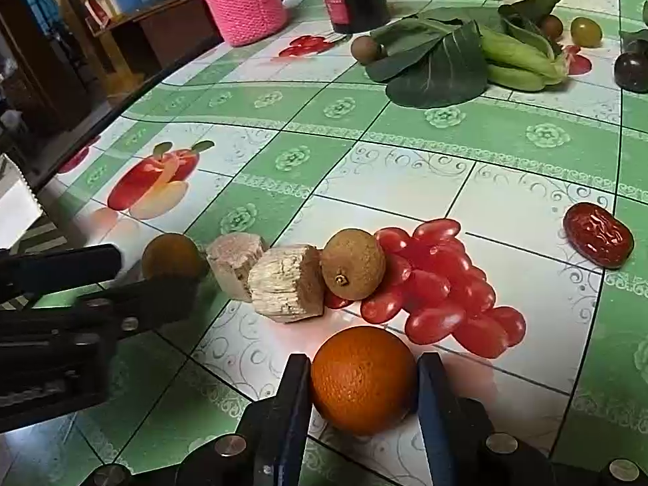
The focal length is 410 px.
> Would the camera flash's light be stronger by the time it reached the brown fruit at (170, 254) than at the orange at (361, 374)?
no
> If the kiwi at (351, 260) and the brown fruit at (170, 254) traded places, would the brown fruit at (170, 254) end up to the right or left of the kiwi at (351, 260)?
right
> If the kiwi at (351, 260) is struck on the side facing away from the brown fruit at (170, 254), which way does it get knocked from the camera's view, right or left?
left
